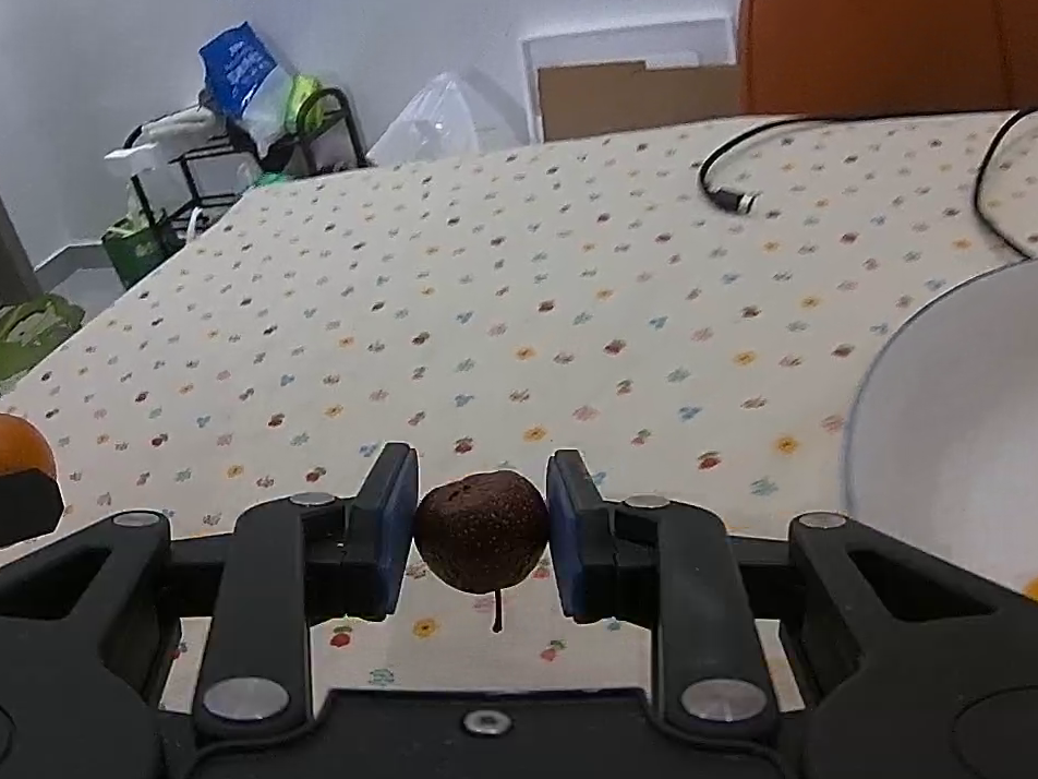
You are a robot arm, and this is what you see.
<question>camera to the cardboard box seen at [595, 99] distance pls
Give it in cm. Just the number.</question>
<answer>168.1</answer>
